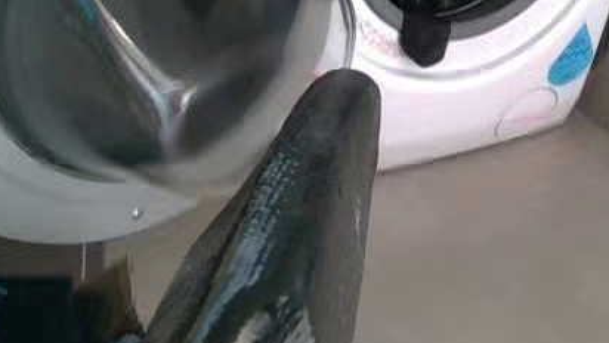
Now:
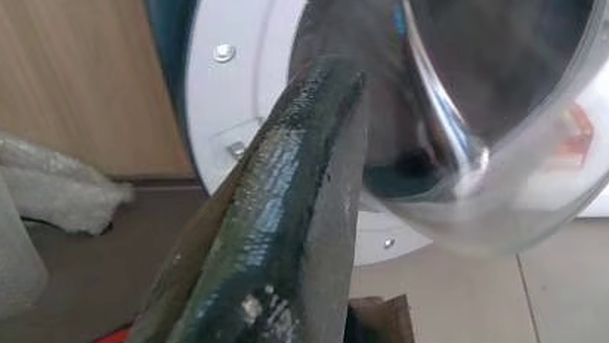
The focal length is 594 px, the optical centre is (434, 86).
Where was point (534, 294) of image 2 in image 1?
hidden
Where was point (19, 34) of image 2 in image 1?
out of view
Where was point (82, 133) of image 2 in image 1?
out of view
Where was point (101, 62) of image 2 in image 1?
out of view
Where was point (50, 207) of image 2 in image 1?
out of view
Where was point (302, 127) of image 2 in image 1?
on the gripper
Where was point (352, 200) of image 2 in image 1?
on the gripper
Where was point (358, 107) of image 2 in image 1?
on the gripper
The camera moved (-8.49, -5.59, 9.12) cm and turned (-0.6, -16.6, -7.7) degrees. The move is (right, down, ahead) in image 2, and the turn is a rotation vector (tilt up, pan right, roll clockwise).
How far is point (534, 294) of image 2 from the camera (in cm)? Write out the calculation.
Same point in image 1: hidden, so can't triangulate
Depth ≈ 80.3 cm
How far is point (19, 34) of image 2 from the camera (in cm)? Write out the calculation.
Same point in image 1: out of view, so can't triangulate
Depth ≈ 72.5 cm
